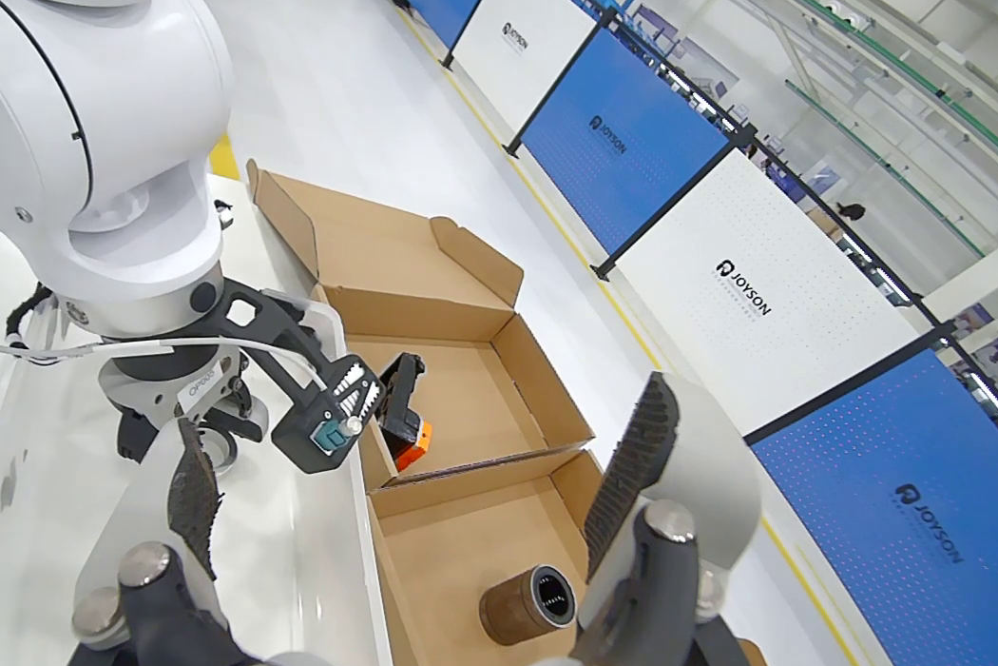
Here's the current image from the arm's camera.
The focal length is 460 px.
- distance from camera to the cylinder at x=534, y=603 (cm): 36.0
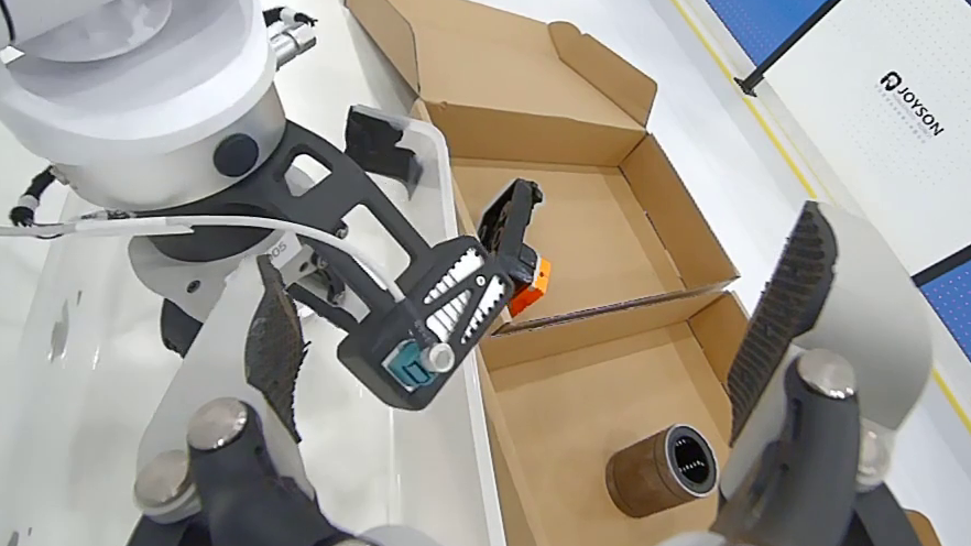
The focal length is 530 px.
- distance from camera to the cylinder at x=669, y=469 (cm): 36.0
